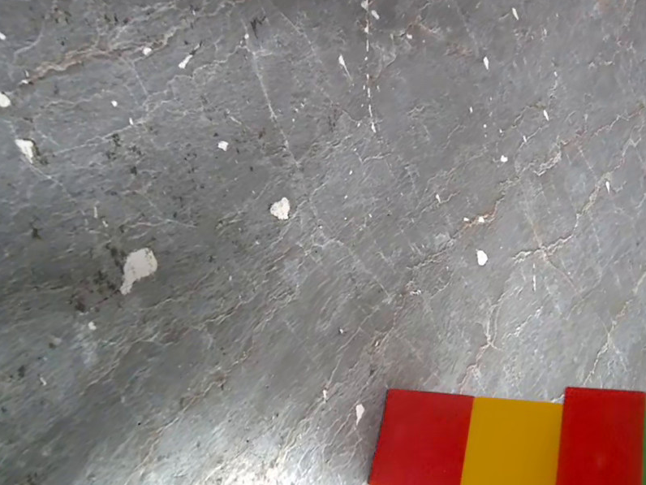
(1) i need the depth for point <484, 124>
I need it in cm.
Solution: 26.3 cm
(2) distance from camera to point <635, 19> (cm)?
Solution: 42.3 cm
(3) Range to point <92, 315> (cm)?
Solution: 13.8 cm
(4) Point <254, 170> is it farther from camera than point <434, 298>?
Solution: Nope
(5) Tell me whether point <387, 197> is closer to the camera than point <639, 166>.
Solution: Yep
